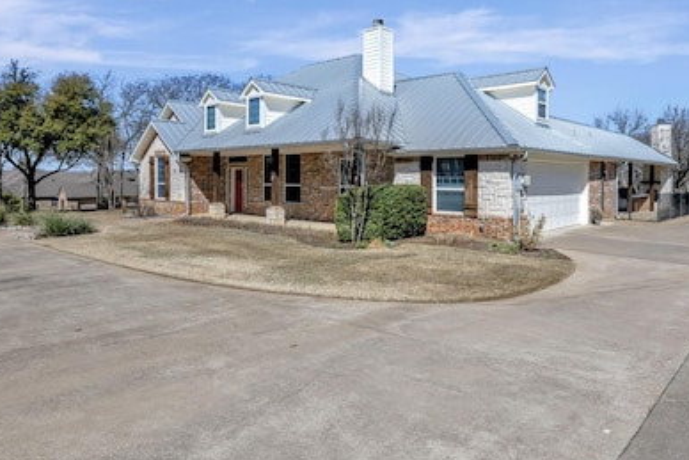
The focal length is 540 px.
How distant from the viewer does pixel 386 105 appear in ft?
64.3

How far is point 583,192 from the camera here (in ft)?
69.3

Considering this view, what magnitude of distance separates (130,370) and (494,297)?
18.0ft

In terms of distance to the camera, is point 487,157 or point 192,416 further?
point 487,157

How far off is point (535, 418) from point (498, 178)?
12233 millimetres

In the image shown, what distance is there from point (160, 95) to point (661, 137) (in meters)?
44.4

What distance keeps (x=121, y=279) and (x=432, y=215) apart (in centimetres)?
967

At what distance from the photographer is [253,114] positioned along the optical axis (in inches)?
885

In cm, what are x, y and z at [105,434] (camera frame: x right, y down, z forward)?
(-177, 151, 447)

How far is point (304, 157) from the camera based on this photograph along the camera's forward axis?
20.9 meters

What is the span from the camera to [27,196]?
122 ft

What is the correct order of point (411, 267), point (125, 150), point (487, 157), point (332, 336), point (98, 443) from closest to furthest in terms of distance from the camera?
point (98, 443)
point (332, 336)
point (411, 267)
point (487, 157)
point (125, 150)

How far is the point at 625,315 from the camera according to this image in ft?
24.8

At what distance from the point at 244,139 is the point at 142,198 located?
867 centimetres

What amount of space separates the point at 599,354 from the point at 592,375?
718 millimetres

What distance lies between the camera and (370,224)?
15550mm

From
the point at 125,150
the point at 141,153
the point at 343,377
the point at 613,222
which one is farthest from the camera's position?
the point at 125,150

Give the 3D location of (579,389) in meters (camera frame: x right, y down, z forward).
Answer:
(2.18, 1.47, 5.00)

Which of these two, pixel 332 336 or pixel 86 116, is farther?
pixel 86 116

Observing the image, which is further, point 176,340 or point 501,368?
point 176,340

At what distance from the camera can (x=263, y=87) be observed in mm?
21588

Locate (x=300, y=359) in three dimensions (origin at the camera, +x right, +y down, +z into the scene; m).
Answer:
(-0.44, 1.36, 6.03)

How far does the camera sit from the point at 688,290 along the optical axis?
9.10 metres
